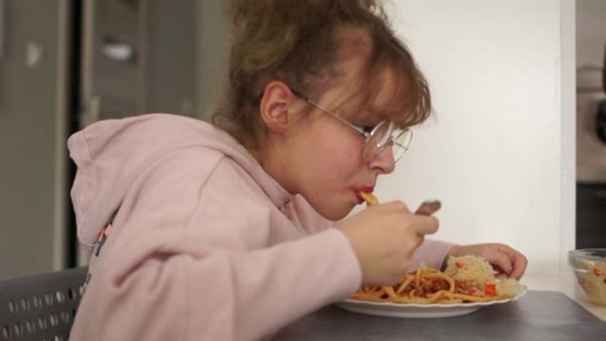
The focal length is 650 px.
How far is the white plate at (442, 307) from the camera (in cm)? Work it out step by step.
Edge pixels: (337, 305), (524, 294)
True size ≈ 19.1 cm
Apparent size = √((524 − 337)² + (305 − 294)²) = 187 px
Depth = focal length × true size / apparent size = 650 × 19.1 / 187 = 66.4 cm
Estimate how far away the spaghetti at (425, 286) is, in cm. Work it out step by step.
Edge pixels: (365, 287), (519, 287)
True size ≈ 17.2 cm
Apparent size = 519 − 365 = 154 px
Depth = focal length × true size / apparent size = 650 × 17.2 / 154 = 72.6 cm
